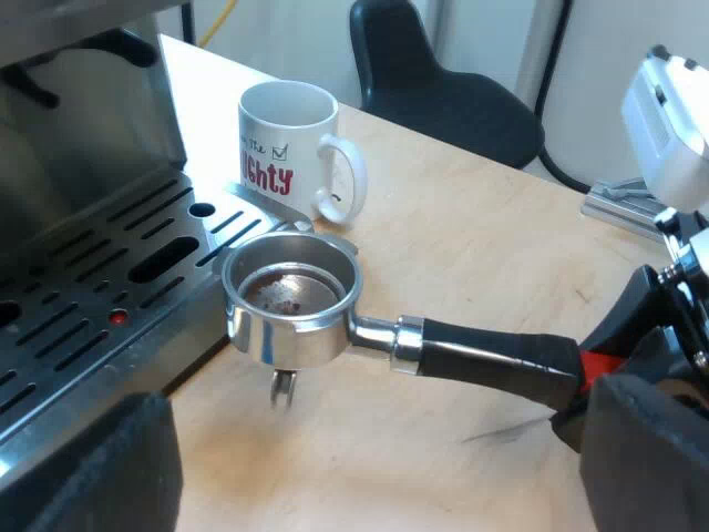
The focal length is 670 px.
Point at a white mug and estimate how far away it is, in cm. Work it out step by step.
Location: (289, 139)
Edge pixels: (240, 152), (359, 152)
Size in the image = 359 − 240 = 119 px
True size ≈ 9.8 cm
Depth = focal length × true size / size in the image = 670 × 9.8 / 119 = 55.2 cm
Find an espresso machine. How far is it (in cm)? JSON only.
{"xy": [114, 237], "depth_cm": 45.1}
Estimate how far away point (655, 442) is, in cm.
9.5
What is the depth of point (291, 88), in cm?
57.2
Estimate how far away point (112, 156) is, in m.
0.47
